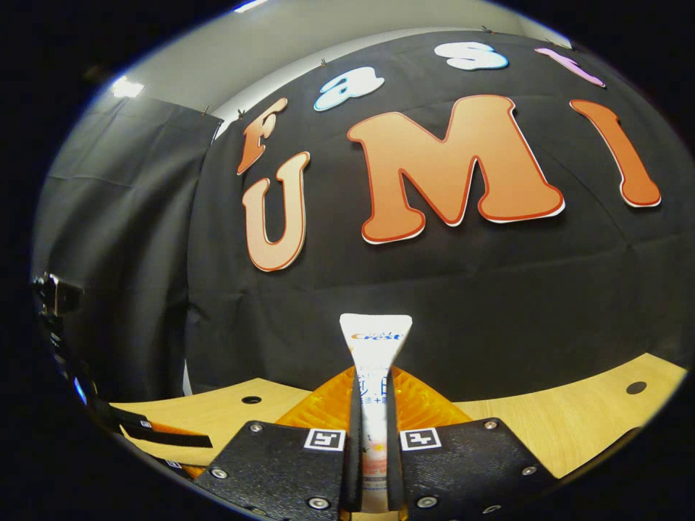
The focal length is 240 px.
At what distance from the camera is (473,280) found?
31.7 centimetres

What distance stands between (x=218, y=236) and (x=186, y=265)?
198 mm

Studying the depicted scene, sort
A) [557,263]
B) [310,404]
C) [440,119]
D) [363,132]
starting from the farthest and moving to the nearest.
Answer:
1. [363,132]
2. [440,119]
3. [557,263]
4. [310,404]

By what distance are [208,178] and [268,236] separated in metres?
0.522

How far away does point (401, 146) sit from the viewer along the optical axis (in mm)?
380

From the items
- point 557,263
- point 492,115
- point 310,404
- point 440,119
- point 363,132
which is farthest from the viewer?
point 363,132

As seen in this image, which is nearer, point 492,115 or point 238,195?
point 492,115

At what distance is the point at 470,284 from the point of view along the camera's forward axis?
1.048 feet

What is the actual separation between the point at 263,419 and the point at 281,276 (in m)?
0.375

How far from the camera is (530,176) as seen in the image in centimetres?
25.4

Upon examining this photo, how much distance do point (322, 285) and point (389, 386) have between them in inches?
14.94

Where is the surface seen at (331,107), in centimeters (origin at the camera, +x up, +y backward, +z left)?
(47.8, -50.8, 5.6)

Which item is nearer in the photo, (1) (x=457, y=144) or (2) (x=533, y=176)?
(2) (x=533, y=176)

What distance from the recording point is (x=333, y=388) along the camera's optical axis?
0.338 ft

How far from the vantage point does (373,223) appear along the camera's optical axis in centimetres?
41.2

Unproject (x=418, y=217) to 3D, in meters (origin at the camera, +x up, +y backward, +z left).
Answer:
(0.082, -0.365, -0.117)

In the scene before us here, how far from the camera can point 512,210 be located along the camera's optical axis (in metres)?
0.277

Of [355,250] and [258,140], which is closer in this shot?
[355,250]

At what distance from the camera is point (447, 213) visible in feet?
1.107

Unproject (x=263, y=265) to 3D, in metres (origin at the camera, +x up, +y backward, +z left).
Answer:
(-0.015, -0.584, 0.222)

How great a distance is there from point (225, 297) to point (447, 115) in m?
0.783

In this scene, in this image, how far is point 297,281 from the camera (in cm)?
51.3

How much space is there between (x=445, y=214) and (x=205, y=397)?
0.714 m
